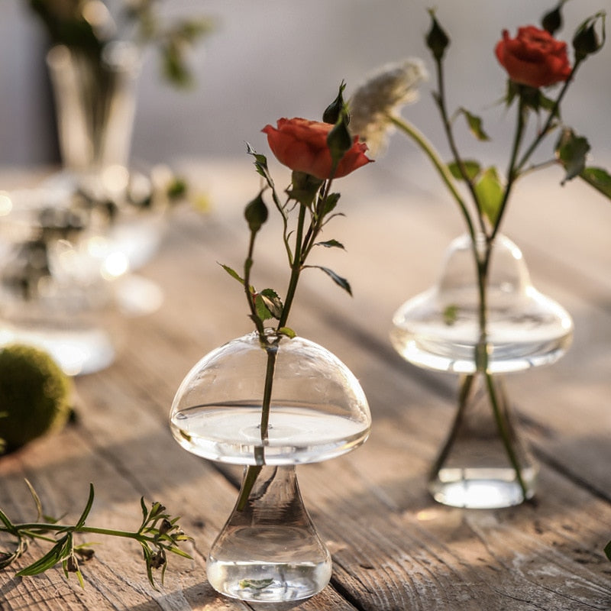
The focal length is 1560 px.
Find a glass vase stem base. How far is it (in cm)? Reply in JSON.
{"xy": [270, 546], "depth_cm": 63.9}
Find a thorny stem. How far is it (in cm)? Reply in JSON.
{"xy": [270, 361], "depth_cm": 62.9}
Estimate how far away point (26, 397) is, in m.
0.790
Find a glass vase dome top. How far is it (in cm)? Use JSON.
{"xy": [294, 411], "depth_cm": 62.5}
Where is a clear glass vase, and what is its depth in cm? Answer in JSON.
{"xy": [482, 366], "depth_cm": 72.6}
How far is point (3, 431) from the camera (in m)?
0.791
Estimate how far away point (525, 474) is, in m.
0.763
